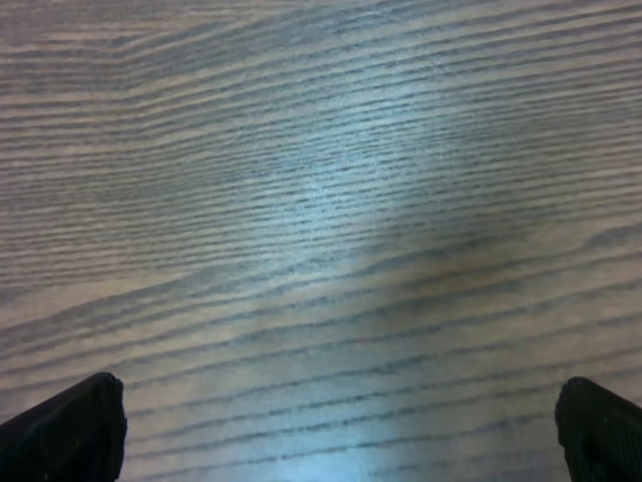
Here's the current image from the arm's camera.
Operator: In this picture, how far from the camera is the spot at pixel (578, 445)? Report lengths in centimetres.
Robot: 8.3 centimetres
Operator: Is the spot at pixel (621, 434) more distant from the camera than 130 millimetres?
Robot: no
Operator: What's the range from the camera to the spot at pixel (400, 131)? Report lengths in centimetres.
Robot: 15.6 centimetres
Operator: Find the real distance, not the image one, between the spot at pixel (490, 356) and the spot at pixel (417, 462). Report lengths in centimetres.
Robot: 4.9 centimetres
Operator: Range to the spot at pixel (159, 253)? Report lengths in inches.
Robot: 6.7 inches
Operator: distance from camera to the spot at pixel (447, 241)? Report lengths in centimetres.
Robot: 15.6 centimetres
